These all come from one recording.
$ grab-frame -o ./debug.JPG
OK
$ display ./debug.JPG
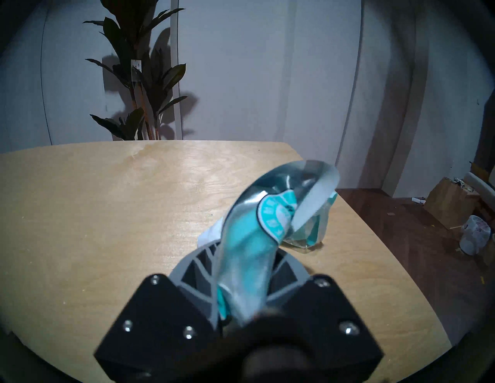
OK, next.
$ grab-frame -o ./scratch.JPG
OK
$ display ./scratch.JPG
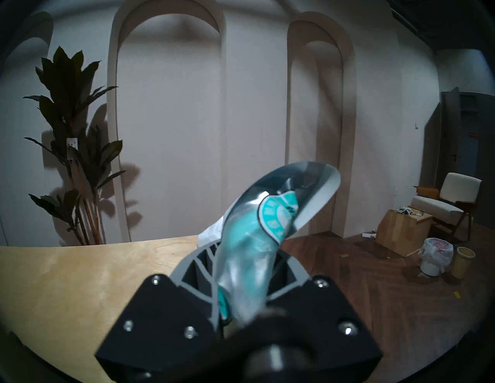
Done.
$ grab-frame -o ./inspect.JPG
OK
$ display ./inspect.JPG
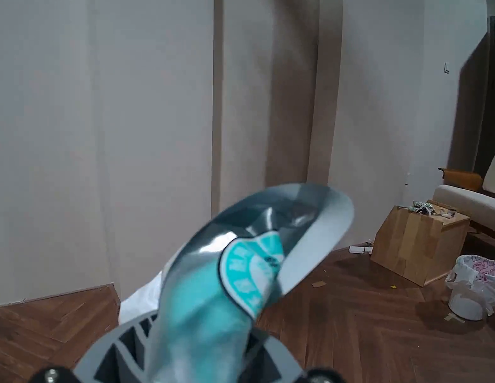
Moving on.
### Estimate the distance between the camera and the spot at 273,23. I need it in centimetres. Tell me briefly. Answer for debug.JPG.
Close to 118.6 cm.

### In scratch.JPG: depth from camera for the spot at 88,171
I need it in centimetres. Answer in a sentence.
The depth is 102.1 cm.

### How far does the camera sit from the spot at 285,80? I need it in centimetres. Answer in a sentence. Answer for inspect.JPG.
That's 184.7 cm.

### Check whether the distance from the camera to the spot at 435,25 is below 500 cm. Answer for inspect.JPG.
Yes.

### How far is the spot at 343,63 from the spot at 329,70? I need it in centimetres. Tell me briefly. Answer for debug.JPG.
Best guess: 12.2 cm.

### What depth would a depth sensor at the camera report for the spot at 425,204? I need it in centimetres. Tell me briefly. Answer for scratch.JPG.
Depth: 183.4 cm.

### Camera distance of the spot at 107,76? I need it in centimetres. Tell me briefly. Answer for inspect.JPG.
Approximately 115.1 cm.

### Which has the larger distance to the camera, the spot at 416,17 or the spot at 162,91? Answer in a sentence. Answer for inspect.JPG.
It would be the spot at 416,17.

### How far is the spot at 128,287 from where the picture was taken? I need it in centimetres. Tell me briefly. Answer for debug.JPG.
Maybe 12.0 cm.

